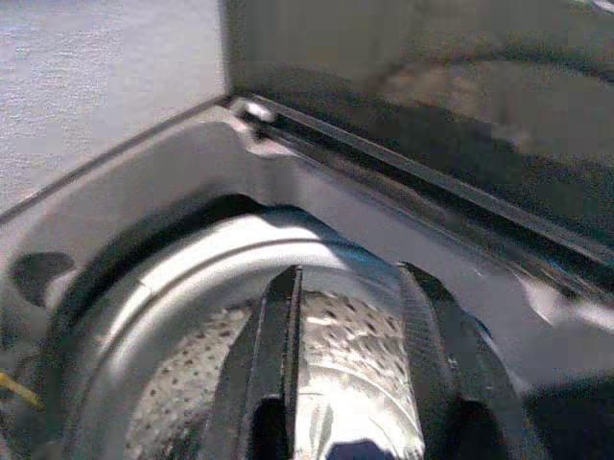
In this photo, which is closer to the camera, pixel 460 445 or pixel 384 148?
pixel 460 445

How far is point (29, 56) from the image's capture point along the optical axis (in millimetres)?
275

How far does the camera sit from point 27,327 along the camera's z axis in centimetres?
27.9

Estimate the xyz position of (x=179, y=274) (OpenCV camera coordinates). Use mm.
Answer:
(-133, 51, 403)

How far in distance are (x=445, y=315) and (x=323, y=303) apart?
415 millimetres

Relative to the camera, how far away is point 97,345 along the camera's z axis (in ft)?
1.17

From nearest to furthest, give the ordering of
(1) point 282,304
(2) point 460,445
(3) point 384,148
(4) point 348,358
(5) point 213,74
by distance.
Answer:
(2) point 460,445, (1) point 282,304, (3) point 384,148, (5) point 213,74, (4) point 348,358

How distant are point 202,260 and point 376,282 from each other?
0.19 metres

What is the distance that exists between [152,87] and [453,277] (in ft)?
0.96

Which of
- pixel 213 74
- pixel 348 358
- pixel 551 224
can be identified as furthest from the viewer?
pixel 348 358

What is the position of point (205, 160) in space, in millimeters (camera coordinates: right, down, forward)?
(-98, -63, 373)

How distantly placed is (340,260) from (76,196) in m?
0.26

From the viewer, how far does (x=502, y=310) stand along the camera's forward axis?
255 mm

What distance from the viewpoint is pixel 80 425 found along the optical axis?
33.6 cm

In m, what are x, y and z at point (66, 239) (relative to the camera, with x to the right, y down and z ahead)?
(-0.193, 0.011, 0.308)

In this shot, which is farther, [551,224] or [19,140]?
[19,140]

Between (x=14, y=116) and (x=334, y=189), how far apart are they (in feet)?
0.81

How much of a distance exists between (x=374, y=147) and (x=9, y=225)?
28.0 centimetres

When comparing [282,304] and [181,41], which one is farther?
[181,41]

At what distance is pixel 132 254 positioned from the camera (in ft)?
1.19

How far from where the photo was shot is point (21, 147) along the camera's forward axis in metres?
0.29

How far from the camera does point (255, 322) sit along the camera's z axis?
0.08m

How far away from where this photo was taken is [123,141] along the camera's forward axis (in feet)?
1.13
